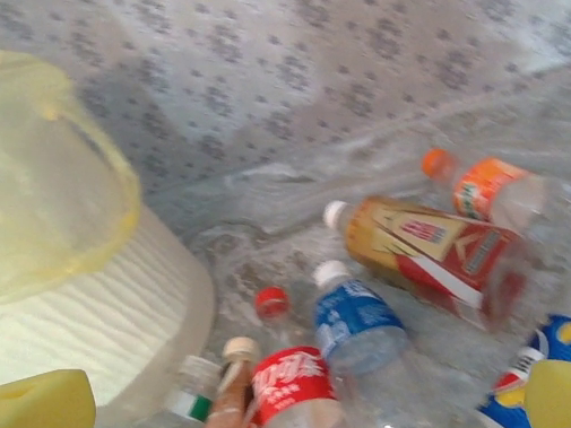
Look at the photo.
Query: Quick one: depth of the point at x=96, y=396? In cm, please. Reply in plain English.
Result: The point at x=96, y=396 lies at roughly 38.9 centimeters from the camera.
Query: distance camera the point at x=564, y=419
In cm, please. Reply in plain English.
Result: The depth of the point at x=564, y=419 is 7.8 centimeters.
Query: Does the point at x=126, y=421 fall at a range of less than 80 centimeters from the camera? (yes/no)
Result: yes
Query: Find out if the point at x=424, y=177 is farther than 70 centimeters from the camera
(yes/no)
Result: no
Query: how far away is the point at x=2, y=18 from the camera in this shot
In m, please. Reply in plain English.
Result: In camera coordinates, the point at x=2, y=18 has a depth of 0.553 meters.
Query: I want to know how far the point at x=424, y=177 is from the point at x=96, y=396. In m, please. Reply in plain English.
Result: The distance separating the point at x=424, y=177 and the point at x=96, y=396 is roughly 0.375 meters.
